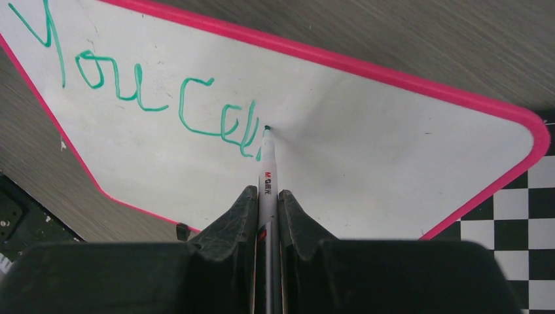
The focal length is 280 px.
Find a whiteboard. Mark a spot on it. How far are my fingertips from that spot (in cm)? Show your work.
Where the fingertips would meet: at (268, 195), depth ≈ 14.9 cm
Whiteboard: at (162, 84), depth ≈ 18.5 cm
Ahead = object depth - fingertip depth = 18.5 - 14.9 = 3.6 cm
Right of the fingertips ≈ -7.0 cm
Down from the fingertips ≈ -6.8 cm
Straight-line distance = √(ahead² + right² + down²) = √(3.6² + (-7.0)² + (-6.8)²) = 10.4 cm
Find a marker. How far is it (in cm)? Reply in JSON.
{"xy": [268, 297], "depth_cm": 8.8}
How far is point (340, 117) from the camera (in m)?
0.159
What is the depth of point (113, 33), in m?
0.165
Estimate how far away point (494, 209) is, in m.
0.326
